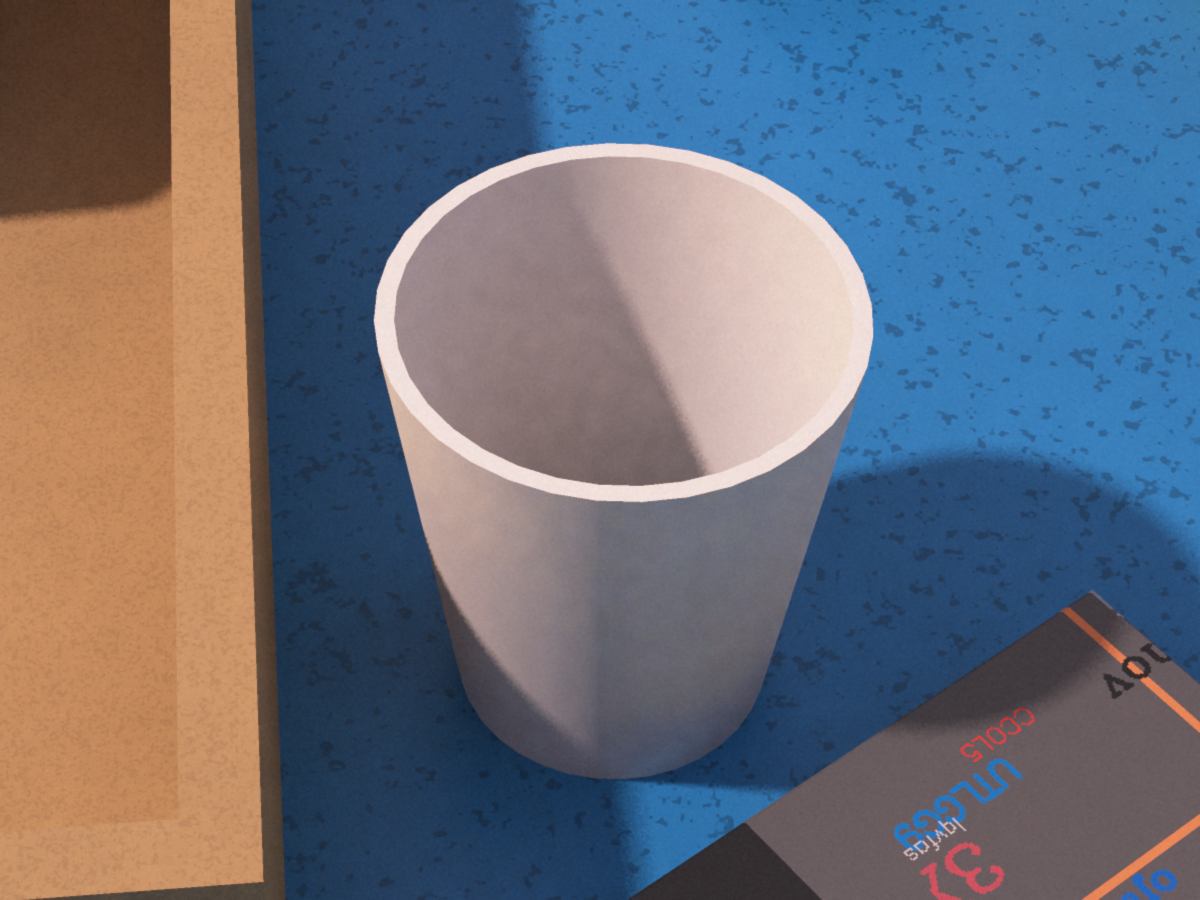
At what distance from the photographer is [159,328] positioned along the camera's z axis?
56.8cm

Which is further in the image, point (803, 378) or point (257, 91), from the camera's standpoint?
point (257, 91)

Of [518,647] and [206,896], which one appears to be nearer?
[206,896]

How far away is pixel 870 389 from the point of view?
565 mm

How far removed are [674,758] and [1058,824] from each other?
0.221 feet

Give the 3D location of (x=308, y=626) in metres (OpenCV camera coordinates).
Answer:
(-0.051, 0.031, 0.525)

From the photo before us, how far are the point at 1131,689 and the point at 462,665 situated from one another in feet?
0.362

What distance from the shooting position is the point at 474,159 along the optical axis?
1.984ft

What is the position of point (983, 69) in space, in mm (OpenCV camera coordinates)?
(80, -79, 626)

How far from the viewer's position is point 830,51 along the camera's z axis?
62.9 centimetres

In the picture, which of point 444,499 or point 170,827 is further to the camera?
point 444,499

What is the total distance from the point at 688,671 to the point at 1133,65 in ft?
0.695

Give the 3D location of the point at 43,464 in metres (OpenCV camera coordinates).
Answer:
(-0.101, 0.003, 0.544)

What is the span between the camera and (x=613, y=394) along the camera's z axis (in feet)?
1.686

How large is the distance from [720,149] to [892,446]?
85mm

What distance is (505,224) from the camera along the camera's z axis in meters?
0.484

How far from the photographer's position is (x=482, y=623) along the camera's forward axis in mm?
479

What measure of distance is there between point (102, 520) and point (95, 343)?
4.4 cm

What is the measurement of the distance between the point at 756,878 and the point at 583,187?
0.373 ft

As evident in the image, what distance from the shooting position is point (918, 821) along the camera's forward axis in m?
0.471

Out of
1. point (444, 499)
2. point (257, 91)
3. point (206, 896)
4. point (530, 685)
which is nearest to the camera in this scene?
point (206, 896)

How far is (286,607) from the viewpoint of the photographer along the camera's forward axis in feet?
1.730

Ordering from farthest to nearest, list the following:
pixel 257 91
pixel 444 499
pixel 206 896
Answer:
1. pixel 257 91
2. pixel 444 499
3. pixel 206 896
